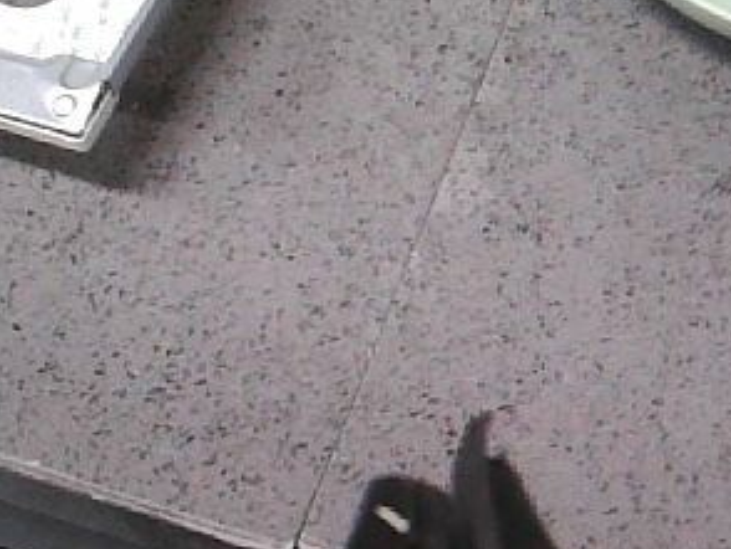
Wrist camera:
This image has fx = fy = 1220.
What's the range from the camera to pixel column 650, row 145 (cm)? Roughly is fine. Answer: 38cm
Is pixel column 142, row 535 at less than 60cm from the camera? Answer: yep
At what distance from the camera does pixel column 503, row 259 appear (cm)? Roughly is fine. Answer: 36cm
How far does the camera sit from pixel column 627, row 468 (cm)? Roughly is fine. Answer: 33cm
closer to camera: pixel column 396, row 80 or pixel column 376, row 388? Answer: pixel column 376, row 388
